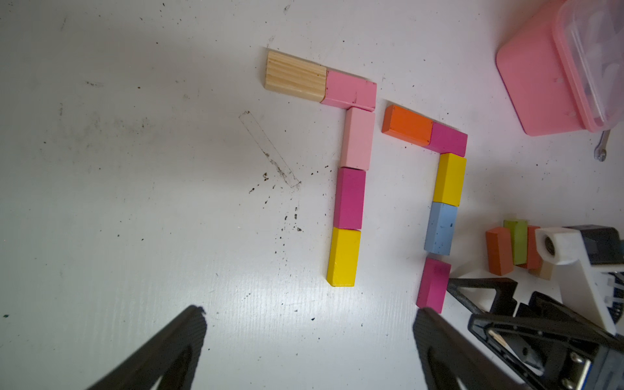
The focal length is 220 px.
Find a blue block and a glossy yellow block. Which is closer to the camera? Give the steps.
Blue block: pixel (440, 228), depth ≈ 27.4 cm
Glossy yellow block: pixel (345, 239), depth ≈ 23.3 cm
Compare the depths: 23.3 < 27.4
Closer to the camera: glossy yellow block
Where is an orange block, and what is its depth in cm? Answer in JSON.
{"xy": [408, 126], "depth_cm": 25.4}
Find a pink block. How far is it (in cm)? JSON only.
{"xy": [349, 91], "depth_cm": 23.1}
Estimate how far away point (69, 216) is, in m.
0.175
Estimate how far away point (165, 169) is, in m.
0.194
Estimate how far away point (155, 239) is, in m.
0.193
